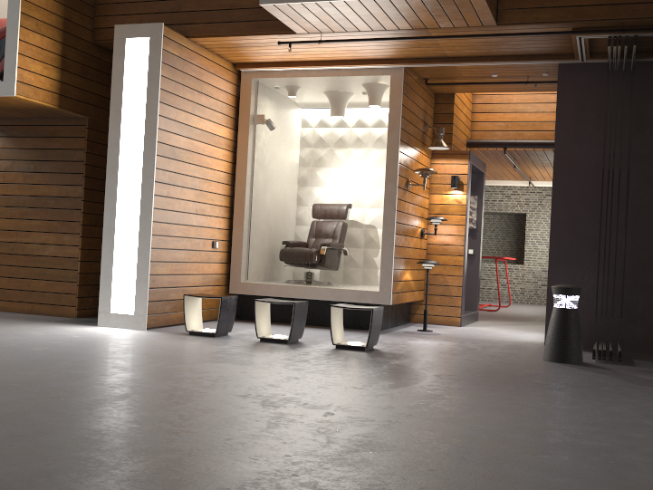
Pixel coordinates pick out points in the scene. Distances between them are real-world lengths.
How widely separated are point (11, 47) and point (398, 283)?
4770 mm

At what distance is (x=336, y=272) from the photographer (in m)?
11.0

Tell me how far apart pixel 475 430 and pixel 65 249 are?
20.3 ft

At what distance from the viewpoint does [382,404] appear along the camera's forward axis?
4.63m

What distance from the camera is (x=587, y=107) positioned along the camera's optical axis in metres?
8.50

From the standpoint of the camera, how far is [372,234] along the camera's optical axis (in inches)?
426

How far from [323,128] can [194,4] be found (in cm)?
310

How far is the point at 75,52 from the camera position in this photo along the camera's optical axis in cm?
866

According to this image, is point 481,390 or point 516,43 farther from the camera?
point 516,43

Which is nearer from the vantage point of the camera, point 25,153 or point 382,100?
point 25,153

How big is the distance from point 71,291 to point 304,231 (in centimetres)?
345

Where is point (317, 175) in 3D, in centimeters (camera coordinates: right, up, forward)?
(-12, 97, 1111)

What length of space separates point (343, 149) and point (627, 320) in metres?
4.48

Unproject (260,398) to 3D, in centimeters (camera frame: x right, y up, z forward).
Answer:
(-38, -88, 461)

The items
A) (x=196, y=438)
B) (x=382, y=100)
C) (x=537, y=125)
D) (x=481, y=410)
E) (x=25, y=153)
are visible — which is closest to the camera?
(x=196, y=438)

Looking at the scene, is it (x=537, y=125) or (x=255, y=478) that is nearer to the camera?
(x=255, y=478)

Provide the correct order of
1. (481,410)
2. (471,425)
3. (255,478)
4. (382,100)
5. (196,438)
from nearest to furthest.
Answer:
1. (255,478)
2. (196,438)
3. (471,425)
4. (481,410)
5. (382,100)

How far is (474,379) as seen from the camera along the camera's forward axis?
19.0 ft

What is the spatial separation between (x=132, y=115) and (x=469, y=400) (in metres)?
4.88

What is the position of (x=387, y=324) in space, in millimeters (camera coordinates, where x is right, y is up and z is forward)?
(725, -951, 9559)

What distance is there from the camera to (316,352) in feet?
22.7

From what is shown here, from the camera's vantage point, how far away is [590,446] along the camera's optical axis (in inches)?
150

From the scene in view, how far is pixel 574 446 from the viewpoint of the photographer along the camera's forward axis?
3781mm
